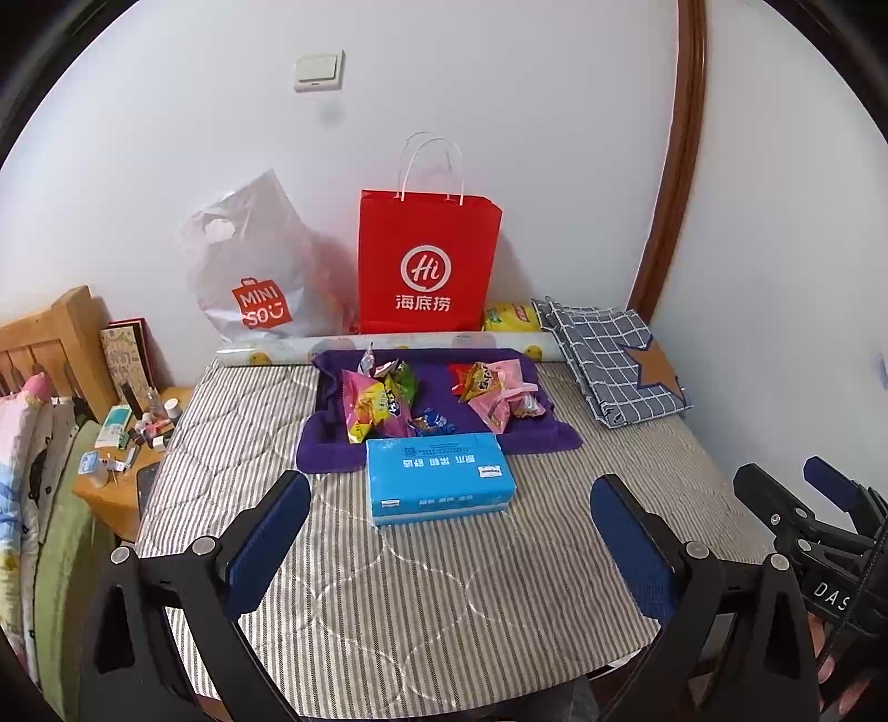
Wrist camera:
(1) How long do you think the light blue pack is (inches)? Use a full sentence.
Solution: The overall length of the light blue pack works out to 6.0 inches.
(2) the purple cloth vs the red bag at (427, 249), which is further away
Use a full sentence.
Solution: As for the purple cloth and the red bag at (427, 249), the farther away is the red bag.
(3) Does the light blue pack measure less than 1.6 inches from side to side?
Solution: no
